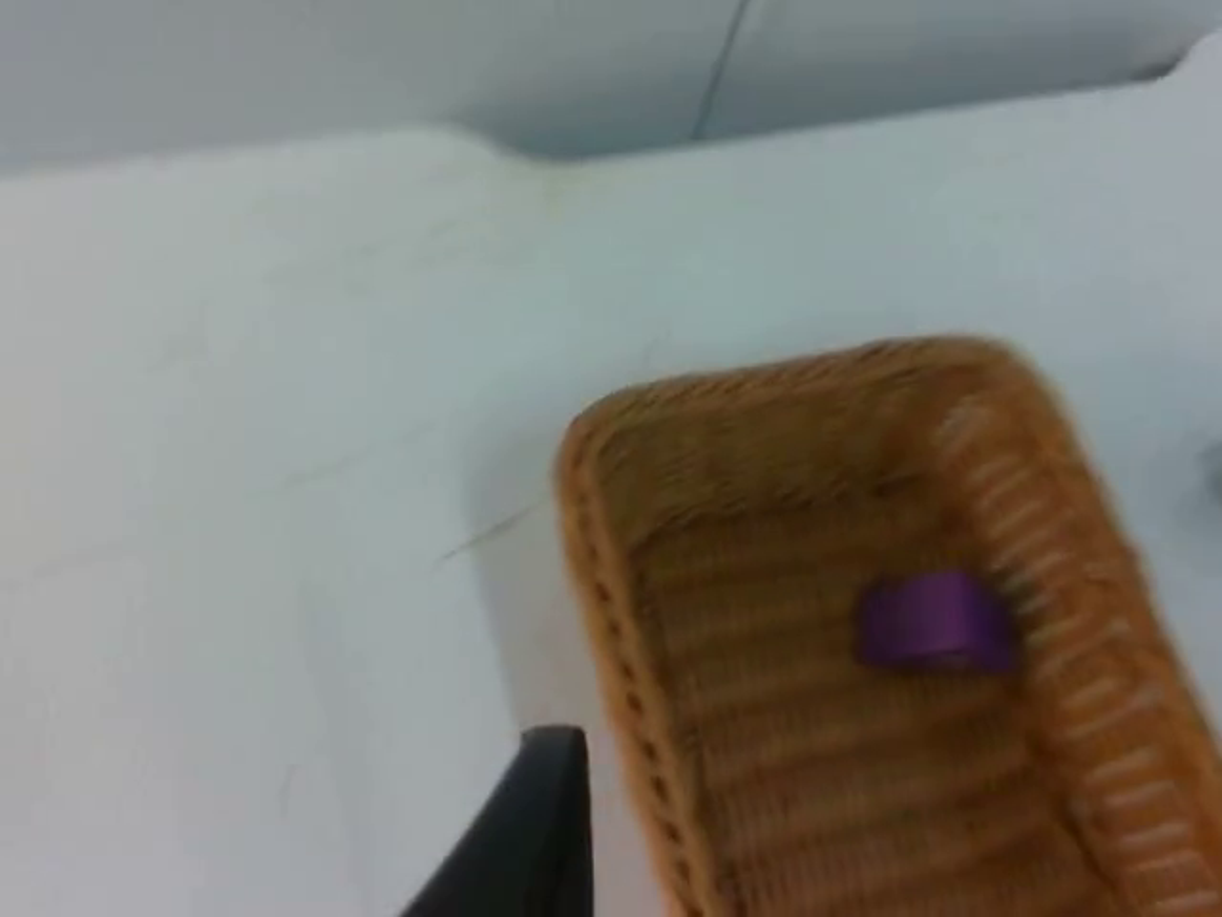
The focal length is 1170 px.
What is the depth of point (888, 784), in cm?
43.0
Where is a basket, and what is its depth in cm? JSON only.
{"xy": [631, 633], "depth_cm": 37.9}
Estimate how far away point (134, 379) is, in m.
0.451
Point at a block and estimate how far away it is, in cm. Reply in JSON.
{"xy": [934, 619], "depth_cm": 43.0}
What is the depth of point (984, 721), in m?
0.446
